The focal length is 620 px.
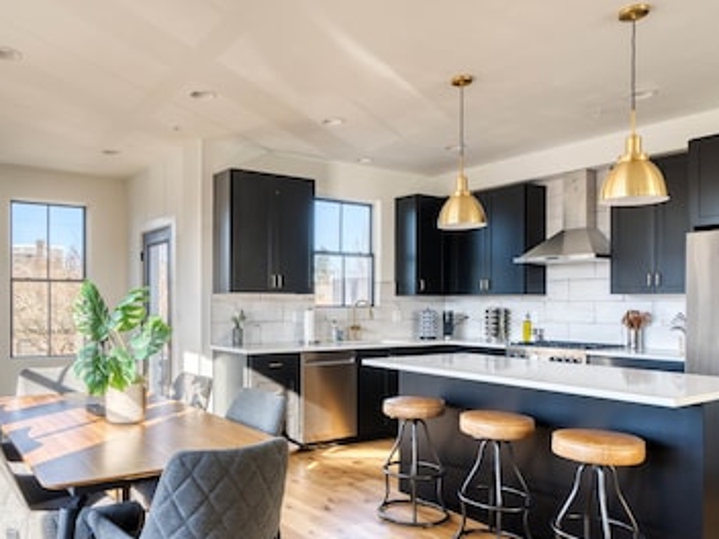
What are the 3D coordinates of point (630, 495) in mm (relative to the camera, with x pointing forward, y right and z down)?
(3089, 1267, 1085)

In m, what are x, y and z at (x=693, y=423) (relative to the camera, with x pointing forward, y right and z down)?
(2.89, 1.43, 0.68)

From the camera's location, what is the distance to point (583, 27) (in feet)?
11.5

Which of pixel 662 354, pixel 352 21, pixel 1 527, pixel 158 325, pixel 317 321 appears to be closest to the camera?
pixel 1 527

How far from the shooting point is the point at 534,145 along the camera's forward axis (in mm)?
6020

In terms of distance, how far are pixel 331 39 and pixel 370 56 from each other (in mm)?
349

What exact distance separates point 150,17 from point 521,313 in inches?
188

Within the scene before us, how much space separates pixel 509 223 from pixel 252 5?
396 cm

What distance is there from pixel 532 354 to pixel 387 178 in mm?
2433

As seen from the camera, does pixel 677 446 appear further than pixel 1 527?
Yes

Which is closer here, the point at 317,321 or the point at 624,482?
the point at 624,482

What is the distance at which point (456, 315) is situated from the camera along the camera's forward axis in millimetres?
7134

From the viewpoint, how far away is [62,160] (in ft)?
20.0

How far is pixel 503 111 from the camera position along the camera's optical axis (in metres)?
4.93

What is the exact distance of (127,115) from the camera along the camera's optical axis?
4680 mm

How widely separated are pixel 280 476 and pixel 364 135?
13.3 feet

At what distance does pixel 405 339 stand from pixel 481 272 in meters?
1.08

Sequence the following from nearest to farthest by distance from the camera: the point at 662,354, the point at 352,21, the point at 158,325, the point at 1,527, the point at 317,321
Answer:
the point at 1,527 → the point at 158,325 → the point at 352,21 → the point at 662,354 → the point at 317,321

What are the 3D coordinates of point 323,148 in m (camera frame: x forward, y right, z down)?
(5.86, -0.37, -1.13)

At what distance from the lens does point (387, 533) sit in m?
3.45

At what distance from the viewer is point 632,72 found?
13.6ft

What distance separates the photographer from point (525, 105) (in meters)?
4.78

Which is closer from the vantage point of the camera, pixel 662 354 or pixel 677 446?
pixel 677 446
